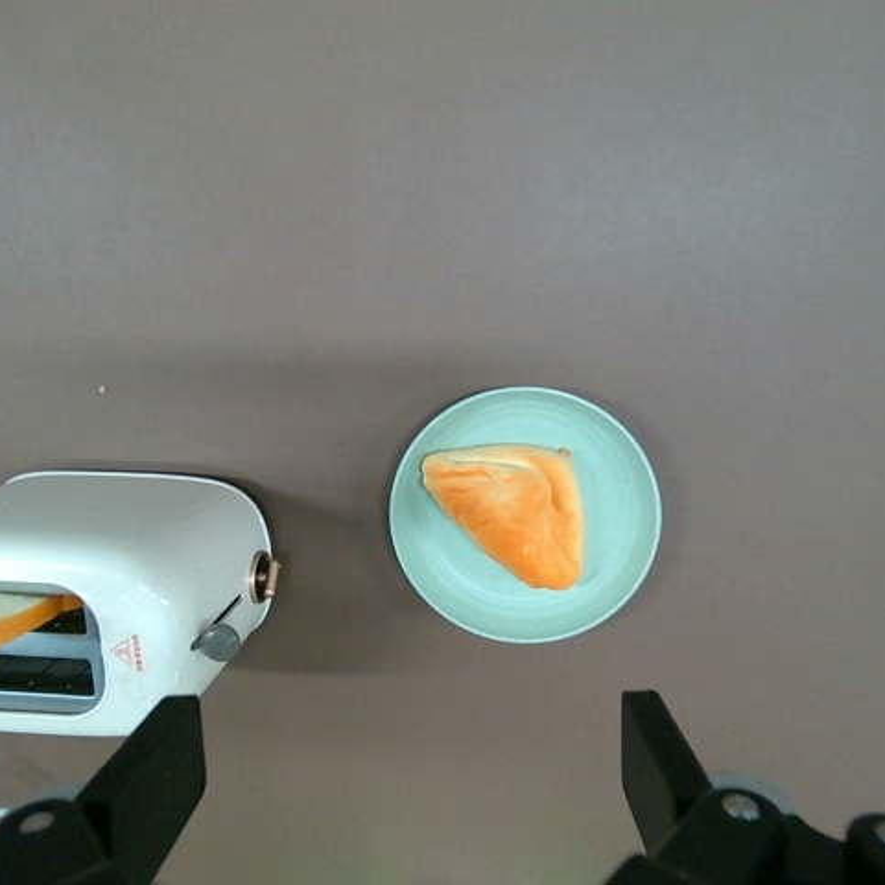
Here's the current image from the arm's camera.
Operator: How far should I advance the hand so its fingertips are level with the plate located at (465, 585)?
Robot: Around 394 millimetres
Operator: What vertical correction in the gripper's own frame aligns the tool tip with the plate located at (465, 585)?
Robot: Down 109 millimetres
